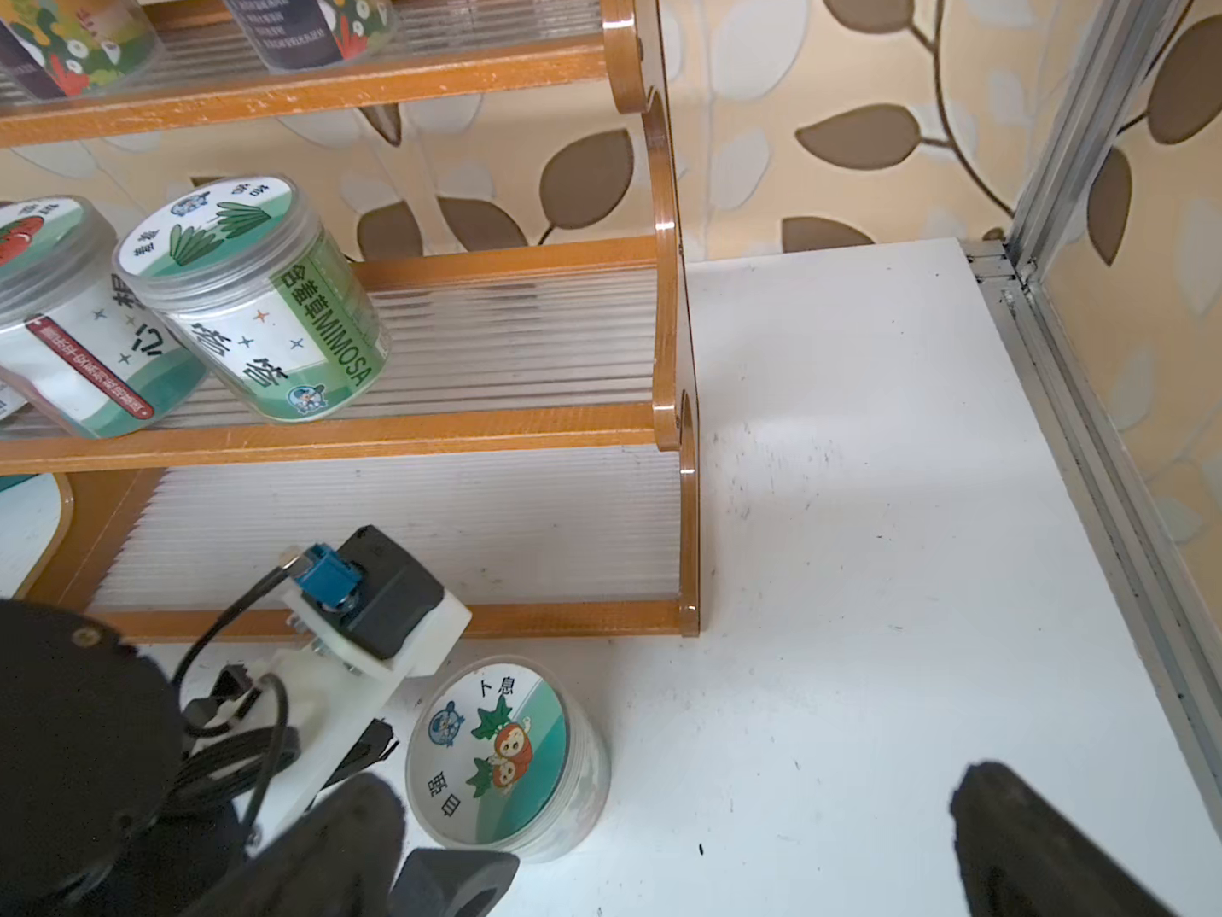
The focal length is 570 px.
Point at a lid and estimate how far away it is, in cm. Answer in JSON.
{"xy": [490, 734], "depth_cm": 27.8}
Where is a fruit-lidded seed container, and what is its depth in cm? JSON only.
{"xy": [17, 286], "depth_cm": 25.6}
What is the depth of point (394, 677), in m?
0.21
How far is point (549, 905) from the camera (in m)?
0.31
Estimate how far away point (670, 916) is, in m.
0.30
